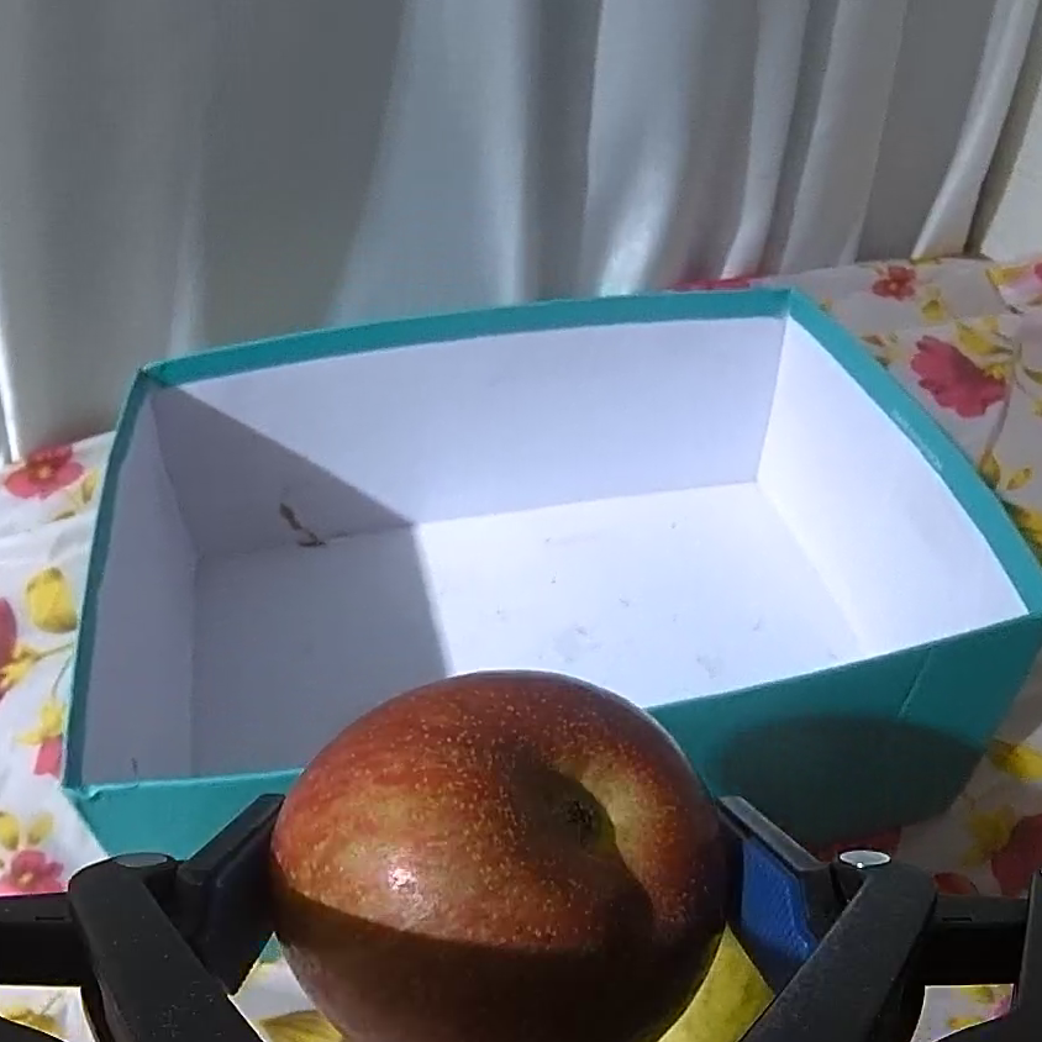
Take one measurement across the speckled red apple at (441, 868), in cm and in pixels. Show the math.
True size: about 6.0 cm
Edge pixels: (272, 868), (726, 868)
Size in pixels = 726 - 272 = 454 px
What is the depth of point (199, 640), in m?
0.39
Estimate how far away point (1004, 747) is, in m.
0.33
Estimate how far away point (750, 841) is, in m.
0.12
